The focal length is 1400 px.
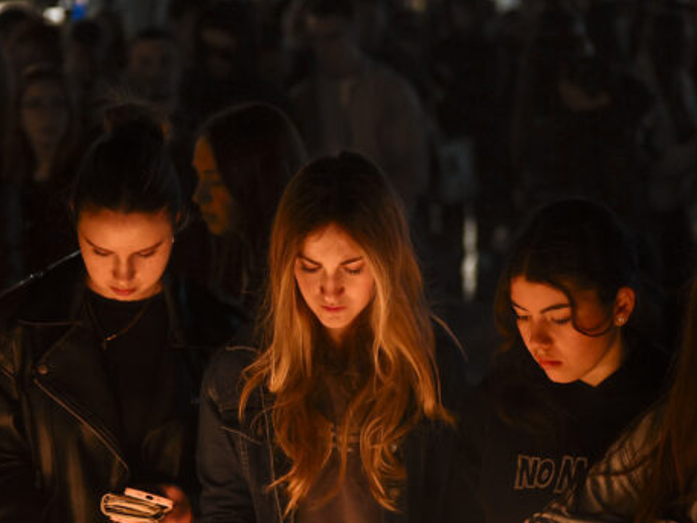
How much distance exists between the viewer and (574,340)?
10.3ft

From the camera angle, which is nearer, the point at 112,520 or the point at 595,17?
the point at 112,520

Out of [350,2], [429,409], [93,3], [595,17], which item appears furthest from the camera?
[93,3]

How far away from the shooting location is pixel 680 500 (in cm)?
248

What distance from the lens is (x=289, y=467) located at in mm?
3159

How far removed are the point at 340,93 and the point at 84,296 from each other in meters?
4.34

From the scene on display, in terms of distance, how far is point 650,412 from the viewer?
8.60 ft

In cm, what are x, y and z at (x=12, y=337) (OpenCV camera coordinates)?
(-82, 19, 340)

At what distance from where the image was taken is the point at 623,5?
16977 millimetres

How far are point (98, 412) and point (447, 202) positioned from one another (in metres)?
6.52

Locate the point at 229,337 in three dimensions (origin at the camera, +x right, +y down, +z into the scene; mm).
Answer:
(-306, 196, 3590)

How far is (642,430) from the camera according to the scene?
8.58ft

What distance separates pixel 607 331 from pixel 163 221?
1.09 metres

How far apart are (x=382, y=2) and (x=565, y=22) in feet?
10.8

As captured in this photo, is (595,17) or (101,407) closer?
(101,407)

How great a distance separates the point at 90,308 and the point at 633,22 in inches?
564

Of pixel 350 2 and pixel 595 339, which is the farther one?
pixel 350 2

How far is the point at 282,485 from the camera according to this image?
3.14 meters

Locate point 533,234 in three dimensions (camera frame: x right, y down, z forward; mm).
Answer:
(425, -63, 3218)

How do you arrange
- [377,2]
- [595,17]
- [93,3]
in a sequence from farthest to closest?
[93,3]
[595,17]
[377,2]

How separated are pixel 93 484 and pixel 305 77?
7.81 metres

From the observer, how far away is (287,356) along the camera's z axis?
122 inches

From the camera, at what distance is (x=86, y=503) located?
134 inches
